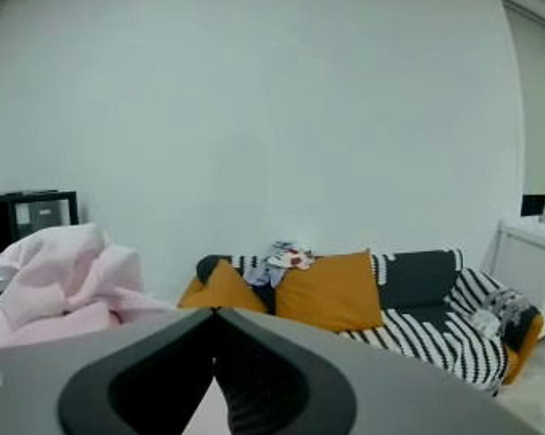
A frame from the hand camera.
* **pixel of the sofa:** [415, 294]
